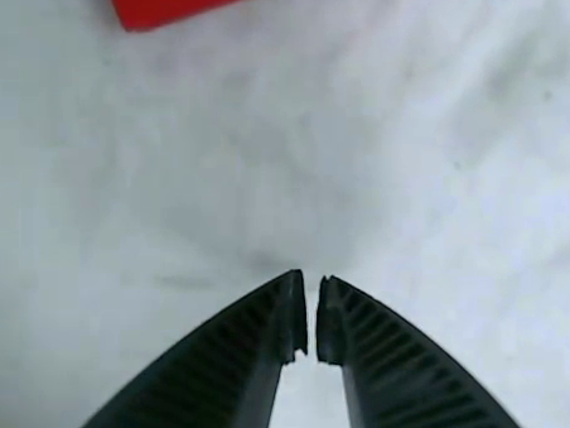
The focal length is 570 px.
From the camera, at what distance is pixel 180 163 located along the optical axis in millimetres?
122

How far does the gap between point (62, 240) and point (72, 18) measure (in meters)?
0.046

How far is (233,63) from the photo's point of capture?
11.5 cm

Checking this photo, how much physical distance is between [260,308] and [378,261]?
0.098 ft

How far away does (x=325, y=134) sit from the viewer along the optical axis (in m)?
0.118

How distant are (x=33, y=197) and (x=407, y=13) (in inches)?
3.39

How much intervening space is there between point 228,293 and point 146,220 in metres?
0.024

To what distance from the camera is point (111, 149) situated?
0.399ft

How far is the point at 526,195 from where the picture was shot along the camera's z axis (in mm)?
120

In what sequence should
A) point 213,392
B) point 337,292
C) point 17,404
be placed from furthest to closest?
point 17,404, point 337,292, point 213,392

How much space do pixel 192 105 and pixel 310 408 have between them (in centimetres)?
7.6

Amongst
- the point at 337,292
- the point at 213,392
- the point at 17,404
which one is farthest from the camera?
the point at 17,404

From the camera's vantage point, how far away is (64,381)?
0.452 feet

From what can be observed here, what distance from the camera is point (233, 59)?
0.115m

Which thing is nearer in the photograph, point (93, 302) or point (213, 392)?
point (213, 392)

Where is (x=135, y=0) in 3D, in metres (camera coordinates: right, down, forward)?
(-0.026, -0.038, 0.104)

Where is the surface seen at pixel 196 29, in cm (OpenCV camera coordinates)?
(-1.7, -3.6, 11.4)

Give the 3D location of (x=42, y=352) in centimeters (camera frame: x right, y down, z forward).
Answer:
(-5.5, 3.2, 13.6)

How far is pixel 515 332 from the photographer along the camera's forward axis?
5.10 inches

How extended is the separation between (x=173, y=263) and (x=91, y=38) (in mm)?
49

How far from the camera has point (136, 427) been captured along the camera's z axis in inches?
3.37

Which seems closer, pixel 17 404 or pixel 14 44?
pixel 14 44

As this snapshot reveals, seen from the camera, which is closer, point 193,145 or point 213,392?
point 213,392
